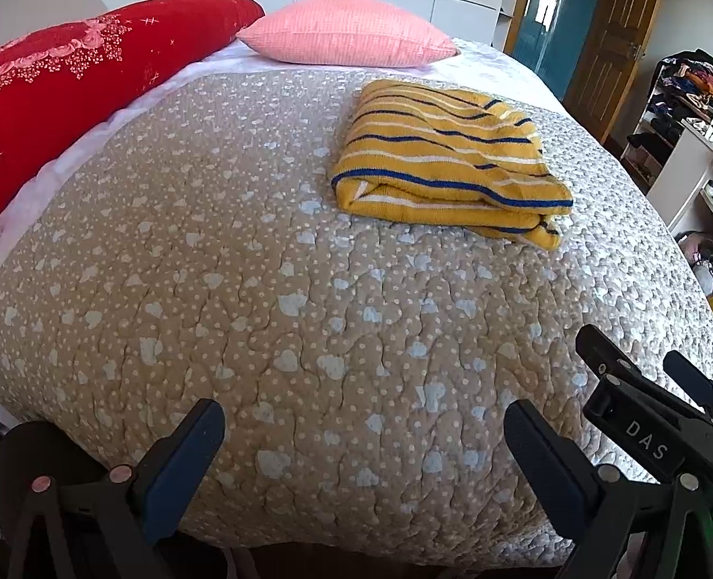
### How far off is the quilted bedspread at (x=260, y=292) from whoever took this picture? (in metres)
Close to 0.218 metres.

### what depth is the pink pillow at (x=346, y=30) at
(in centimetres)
Its depth is about 47.9 centimetres.

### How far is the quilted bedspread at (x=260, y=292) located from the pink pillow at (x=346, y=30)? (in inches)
Looks like 21.7 inches.

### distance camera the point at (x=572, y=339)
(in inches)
8.4 inches or so.

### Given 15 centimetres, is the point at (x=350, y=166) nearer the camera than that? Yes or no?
no

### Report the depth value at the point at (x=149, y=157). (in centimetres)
Looks like 32.3 centimetres.

